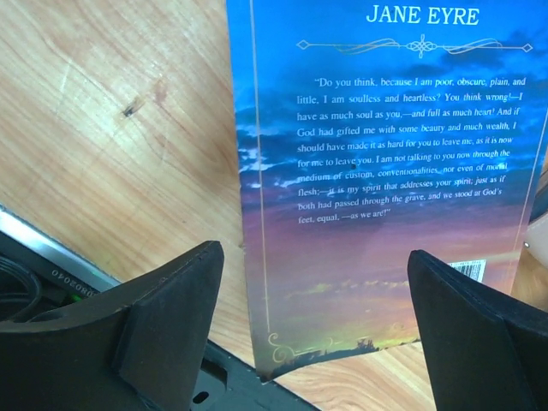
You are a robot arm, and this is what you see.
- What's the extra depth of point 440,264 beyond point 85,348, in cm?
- Point 440,264 sits 4.9 cm further back.
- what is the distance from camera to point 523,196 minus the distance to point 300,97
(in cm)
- Roughly 2.9 cm.
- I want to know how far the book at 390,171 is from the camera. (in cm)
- 15.7 cm, roughly.
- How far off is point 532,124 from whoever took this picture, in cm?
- Depth: 15.5 cm.
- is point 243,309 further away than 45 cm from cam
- no
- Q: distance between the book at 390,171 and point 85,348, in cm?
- It's about 13.0 cm.
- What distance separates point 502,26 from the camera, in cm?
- The depth is 13.8 cm.
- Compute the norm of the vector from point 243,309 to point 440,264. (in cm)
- It's about 12.8 cm.
